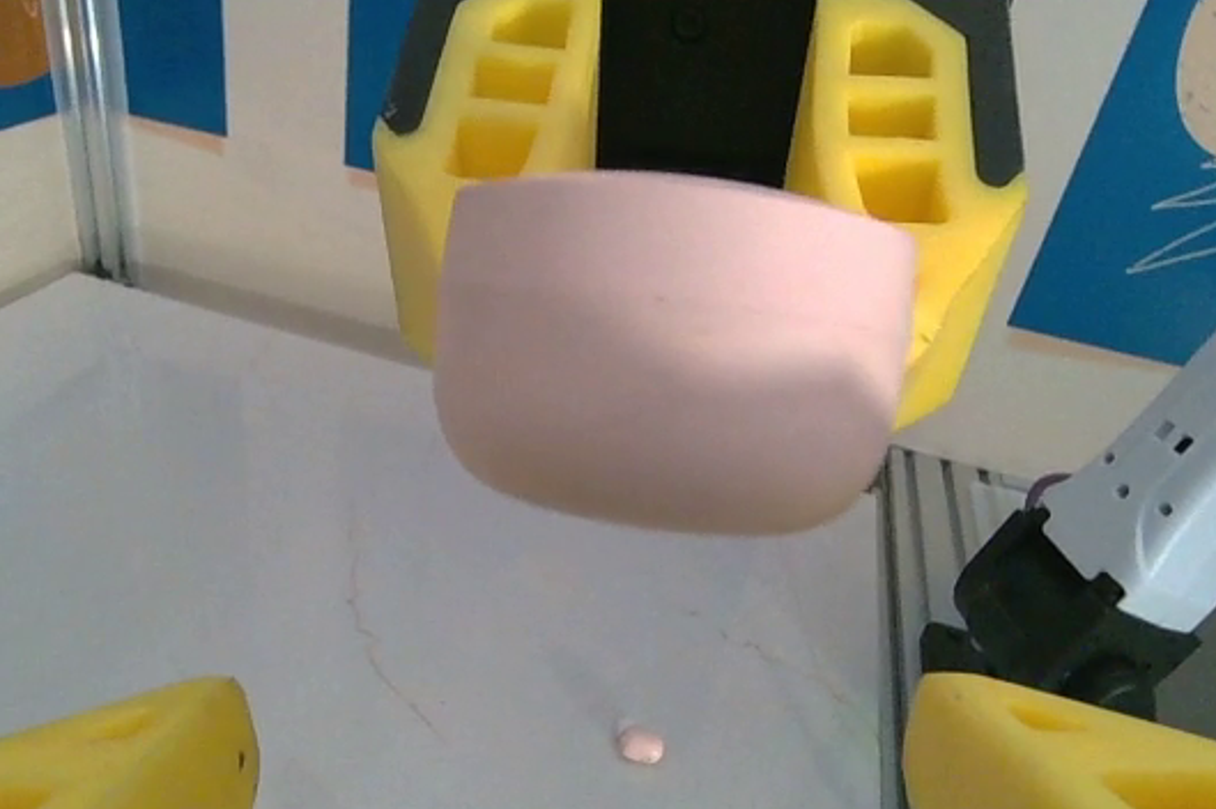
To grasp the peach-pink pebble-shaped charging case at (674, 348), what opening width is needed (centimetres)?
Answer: about 4.6 centimetres
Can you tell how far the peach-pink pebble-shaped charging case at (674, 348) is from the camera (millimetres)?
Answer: about 80 millimetres
